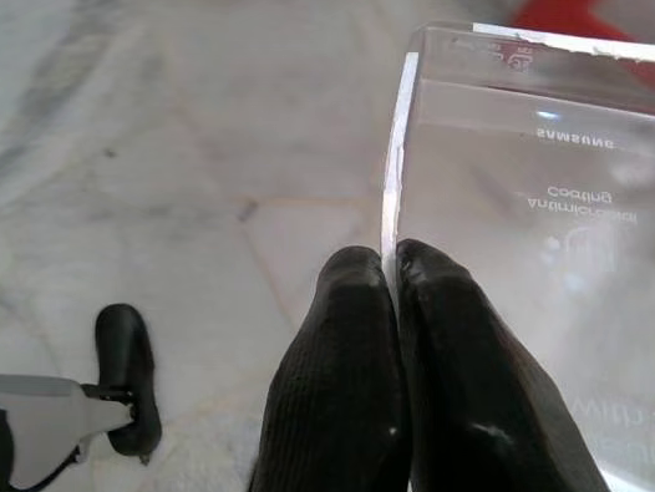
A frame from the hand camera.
- What's the z-distance of the surface at (313, 170) from the camera, in centimetres? No need to be exact. Don't use digits.
- Seventy-two centimetres
- Say the depth of the surface at (168, 285). Report lengths in centimetres. No need to be exact. Don't use digits.
- Seventy centimetres
- How long would a straight line from the surface at (42, 284) to the surface at (638, 51) be, in centimetres? No need to be exact. Don't use digits.
- Seventy-six centimetres
- From where this photo was taken, how far away is the surface at (638, 51), in centimetres? No need to be exact. Don't use digits.
- Thirteen centimetres
- Between the surface at (42, 284) and the surface at (533, 113), which is at greater depth?
- The surface at (42, 284)
- What's the z-distance of the surface at (636, 49) from the camera, in centimetres? No need to be exact. Don't use digits.
- Thirteen centimetres
